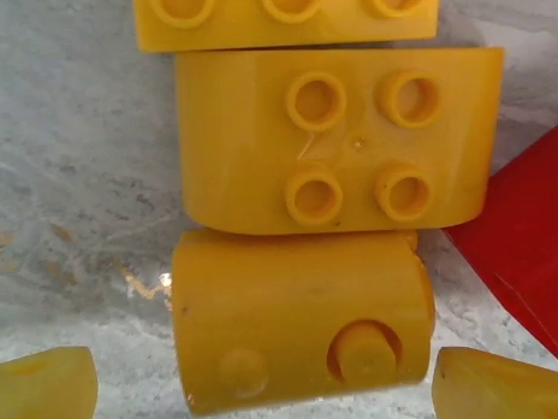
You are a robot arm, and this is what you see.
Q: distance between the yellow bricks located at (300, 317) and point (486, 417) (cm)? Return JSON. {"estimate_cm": 3.2}
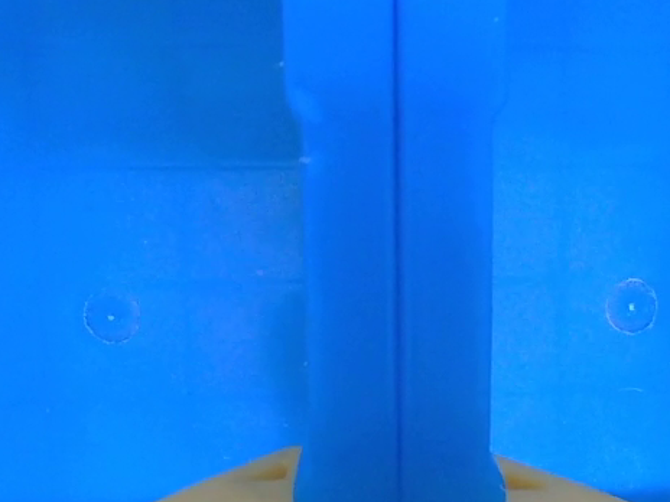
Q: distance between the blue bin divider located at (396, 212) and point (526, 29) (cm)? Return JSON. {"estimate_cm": 7.2}
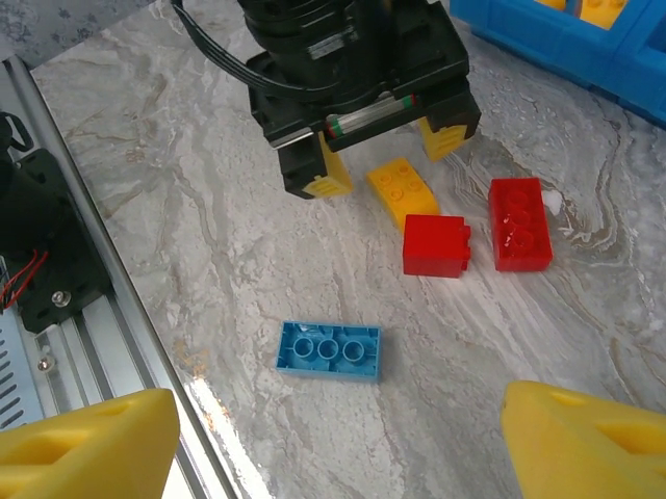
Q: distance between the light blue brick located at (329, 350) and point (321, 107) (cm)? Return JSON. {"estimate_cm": 14.8}
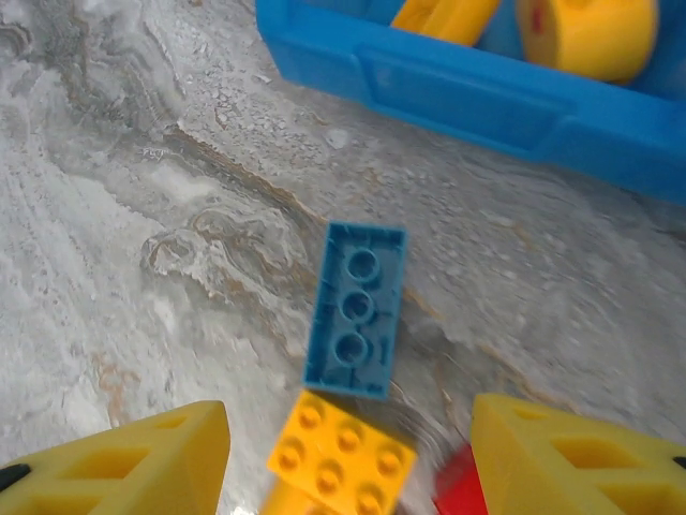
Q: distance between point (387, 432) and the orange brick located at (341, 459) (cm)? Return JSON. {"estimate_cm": 2.0}
